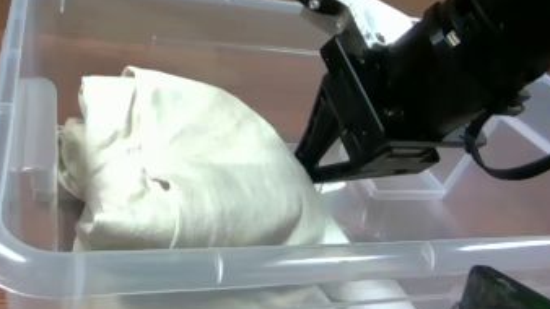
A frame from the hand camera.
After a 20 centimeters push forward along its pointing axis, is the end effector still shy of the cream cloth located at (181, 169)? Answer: No
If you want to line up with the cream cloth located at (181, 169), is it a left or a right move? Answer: Left
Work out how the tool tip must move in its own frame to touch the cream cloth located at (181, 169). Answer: Left 1.3 centimeters, down 7.4 centimeters, forward 15.4 centimeters
